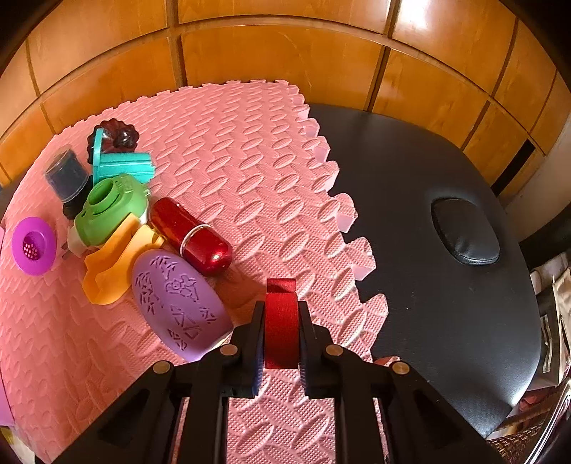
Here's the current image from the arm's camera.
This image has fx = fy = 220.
Distance (the pink foam mat at 249,171, point 319,154): 78 mm
the pink foam mat at 249,171 depth estimate: 188 mm
the red capsule at 192,235 camera depth: 122 mm
depth reading for the green round toy at 110,211: 115 mm
straight-line distance the round cushion at 464,232 to the red capsule at 192,235: 309 mm
depth reading for the flat red block at 280,314: 105 mm
point 281,147 distance to camera: 210 mm
